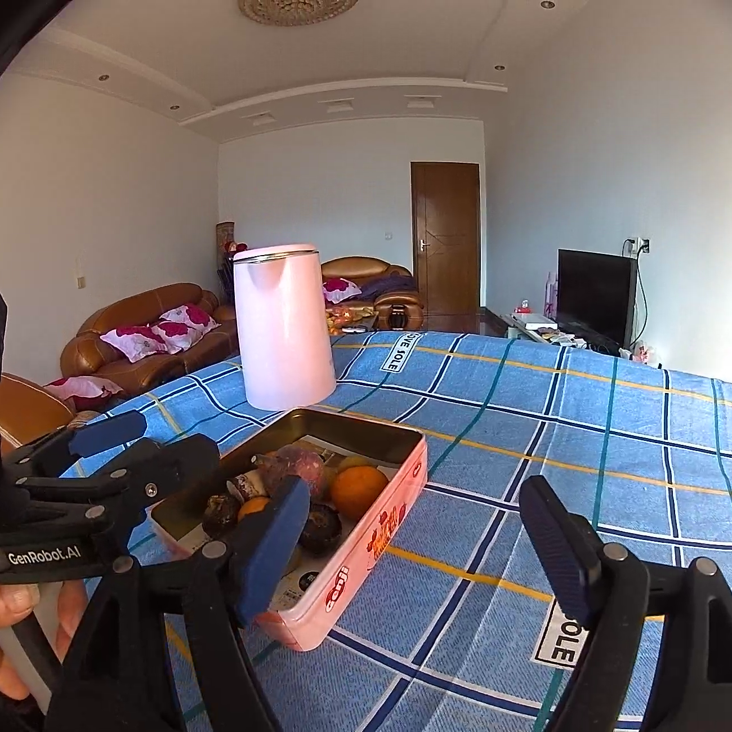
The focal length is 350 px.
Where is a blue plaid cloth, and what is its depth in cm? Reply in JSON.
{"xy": [678, 466], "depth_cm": 28.5}
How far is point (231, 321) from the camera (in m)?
2.877
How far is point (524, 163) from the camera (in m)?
2.603
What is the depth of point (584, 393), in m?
0.398
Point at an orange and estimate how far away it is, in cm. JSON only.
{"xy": [356, 486], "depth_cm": 24.8}
